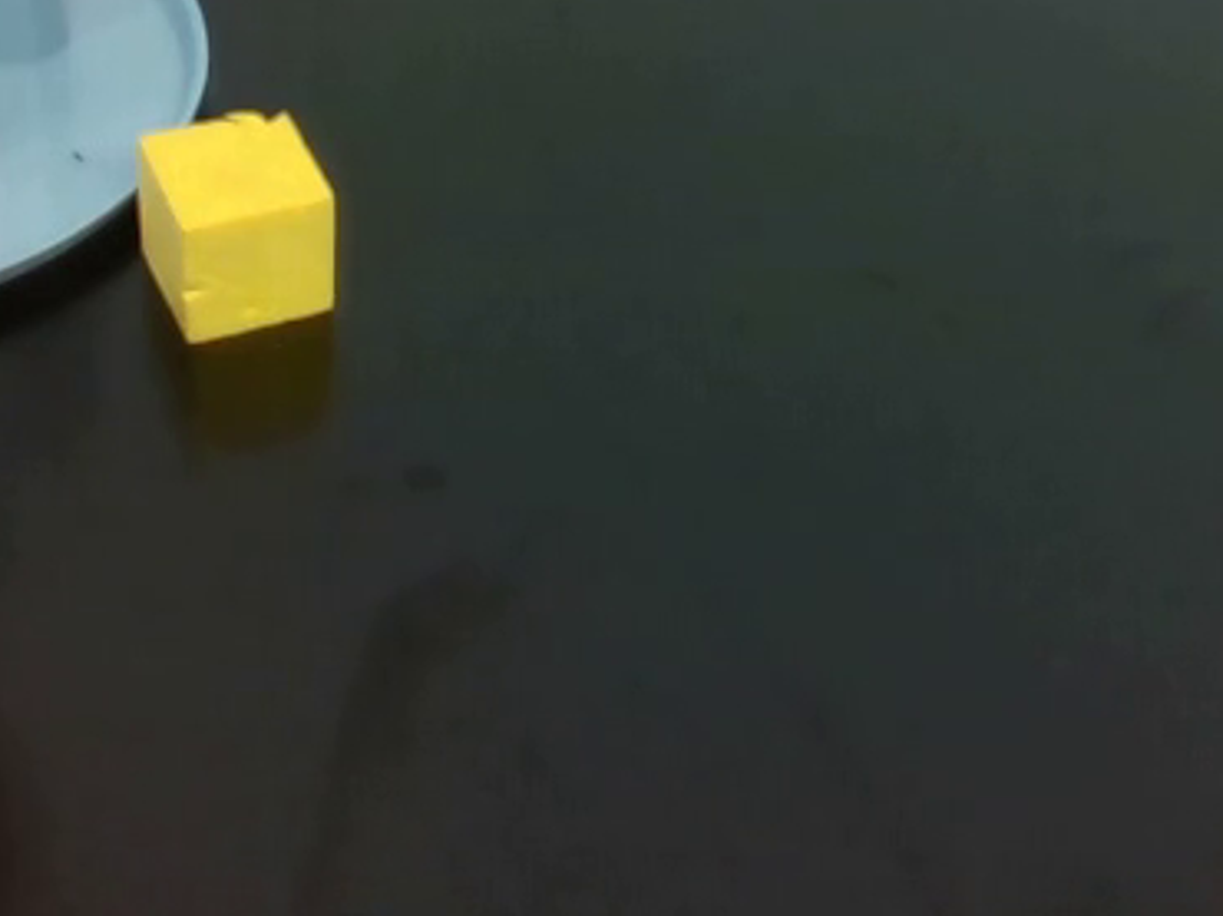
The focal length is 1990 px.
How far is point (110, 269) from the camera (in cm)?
35.1
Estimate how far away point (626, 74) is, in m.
0.42
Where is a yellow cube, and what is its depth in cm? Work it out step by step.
Location: (239, 206)
Edges: (213, 119), (264, 325)
Size in the image = √((264 - 213)² + (325 - 119)²) = 212 px
Actual size ≈ 3.7 cm
Depth = focal length · actual size / size in the image = 1990 · 3.7 / 212 = 34.7 cm
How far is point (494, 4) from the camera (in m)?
0.43
